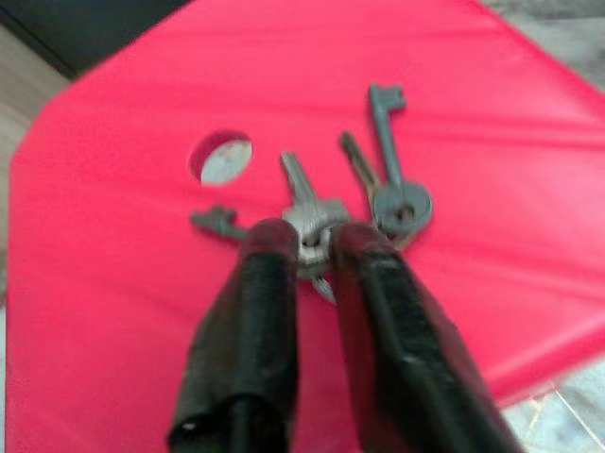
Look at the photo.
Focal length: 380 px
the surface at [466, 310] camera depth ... 11.5 cm.
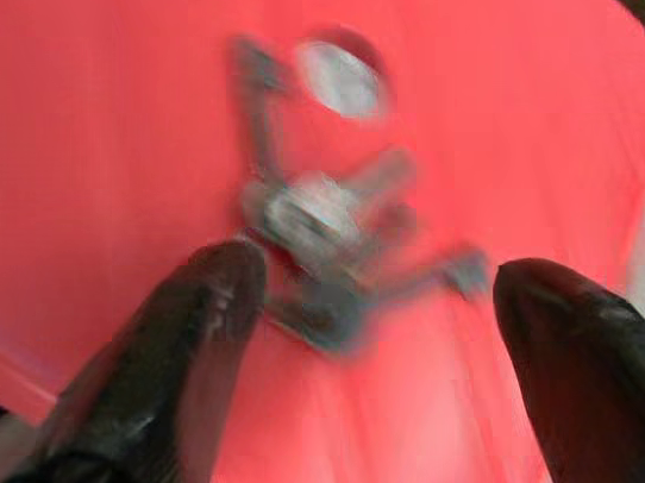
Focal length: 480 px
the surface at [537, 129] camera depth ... 18.1 cm.
